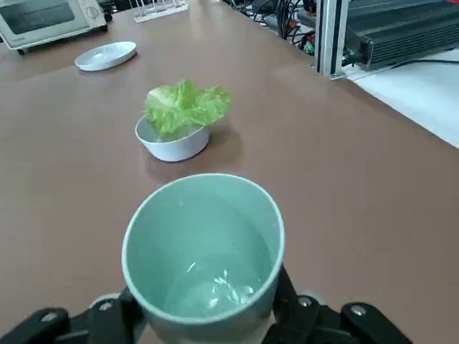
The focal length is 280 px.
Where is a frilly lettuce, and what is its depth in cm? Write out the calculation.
Pixel: (181, 105)
Opposite edges: (145, 115), (227, 93)
Span in the image = √((227 - 145)² + (115 - 93)²) = 85 px
Actual span ≈ 13.9 cm
Distance = focal length · actual span / span in the image = 280 · 13.9 / 85 = 45.8 cm
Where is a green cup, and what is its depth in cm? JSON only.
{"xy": [203, 254], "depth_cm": 17.5}
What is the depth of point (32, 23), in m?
1.015
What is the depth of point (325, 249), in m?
0.287
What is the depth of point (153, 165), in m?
0.433
